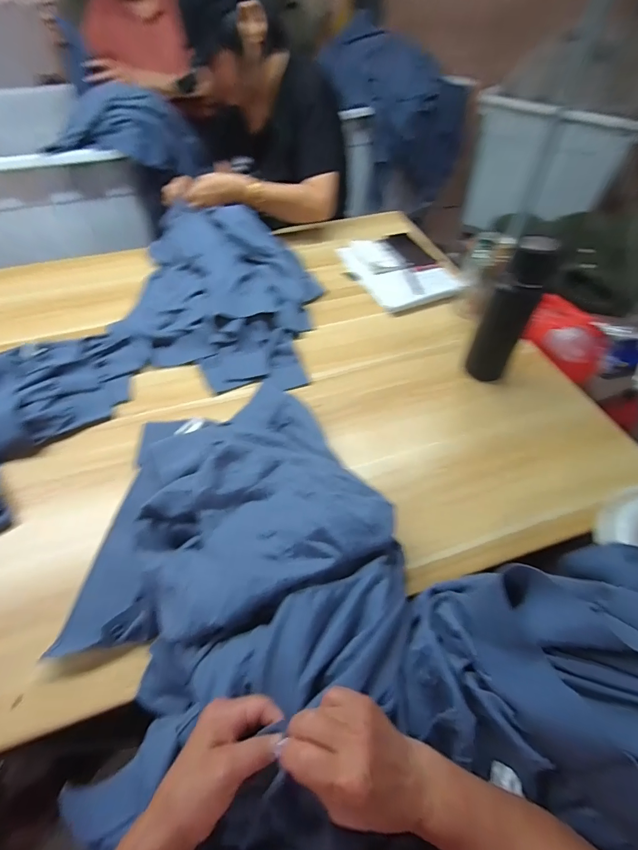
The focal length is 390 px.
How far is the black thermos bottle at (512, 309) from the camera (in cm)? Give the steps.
Opposite edges: (545, 236), (474, 379)
Real size ≈ 26.7 cm
Size in the image = √((545 - 474)² + (379 - 236)²) = 160 px
Distance = focal length × real size / size in the image = 390 × 26.7 / 160 = 65.1 cm
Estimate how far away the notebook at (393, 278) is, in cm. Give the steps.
Opposite edges: (337, 250), (464, 287)
Real size ≈ 32.3 cm
Size in the image = √((464 - 337)² + (287 - 250)²) = 132 px
Distance = focal length × real size / size in the image = 390 × 32.3 / 132 = 95.4 cm
